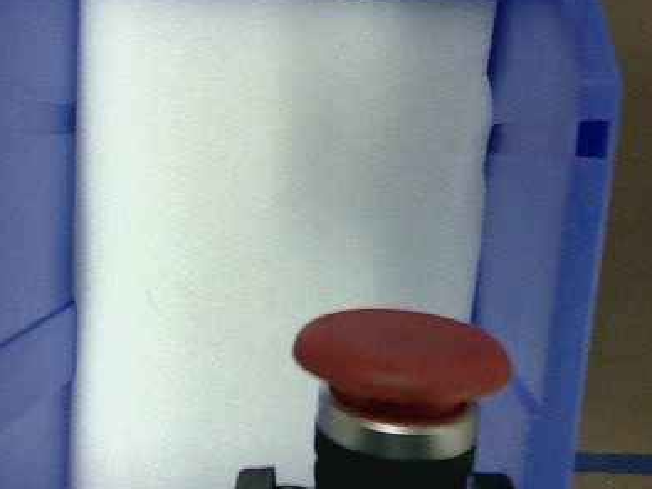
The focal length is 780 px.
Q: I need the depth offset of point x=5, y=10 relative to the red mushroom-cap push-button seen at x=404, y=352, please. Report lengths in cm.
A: 11
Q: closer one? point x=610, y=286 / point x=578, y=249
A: point x=578, y=249
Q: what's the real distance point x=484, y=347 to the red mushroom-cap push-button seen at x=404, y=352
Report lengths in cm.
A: 2
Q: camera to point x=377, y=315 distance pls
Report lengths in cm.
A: 17
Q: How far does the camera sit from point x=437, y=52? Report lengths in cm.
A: 32
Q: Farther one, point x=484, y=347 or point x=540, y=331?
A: point x=540, y=331
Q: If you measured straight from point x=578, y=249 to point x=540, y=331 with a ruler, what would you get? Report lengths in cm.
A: 3
